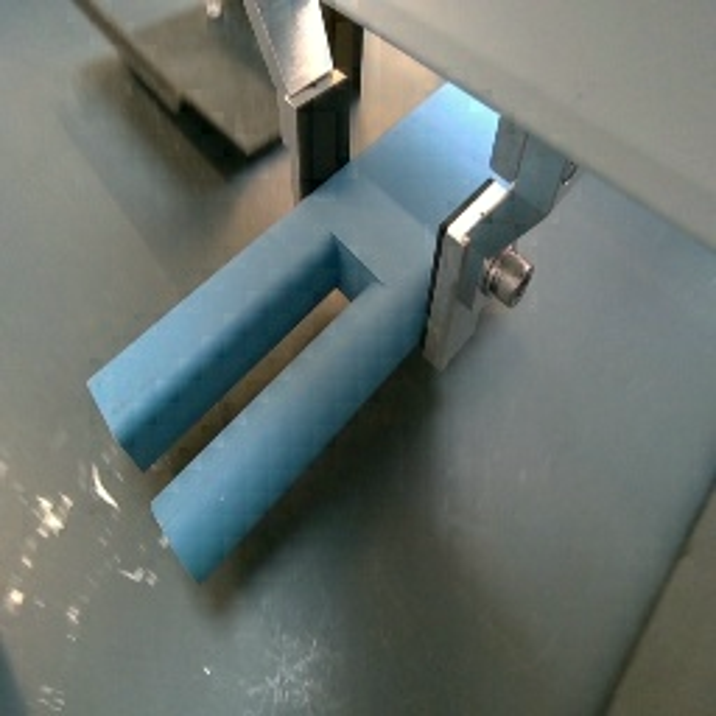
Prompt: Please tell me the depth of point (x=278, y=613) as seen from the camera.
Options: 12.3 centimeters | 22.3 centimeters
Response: 12.3 centimeters

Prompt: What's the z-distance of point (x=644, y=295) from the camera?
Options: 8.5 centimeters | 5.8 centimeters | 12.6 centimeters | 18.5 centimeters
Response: 18.5 centimeters

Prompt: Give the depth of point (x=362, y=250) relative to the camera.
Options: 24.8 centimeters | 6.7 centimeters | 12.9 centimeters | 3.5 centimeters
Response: 12.9 centimeters

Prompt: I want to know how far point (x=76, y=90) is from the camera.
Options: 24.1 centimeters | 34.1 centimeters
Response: 24.1 centimeters

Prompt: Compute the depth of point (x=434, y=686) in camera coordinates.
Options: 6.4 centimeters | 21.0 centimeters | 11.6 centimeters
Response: 11.6 centimeters

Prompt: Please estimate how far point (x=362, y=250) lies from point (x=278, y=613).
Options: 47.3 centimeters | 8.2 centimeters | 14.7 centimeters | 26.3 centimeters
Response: 8.2 centimeters

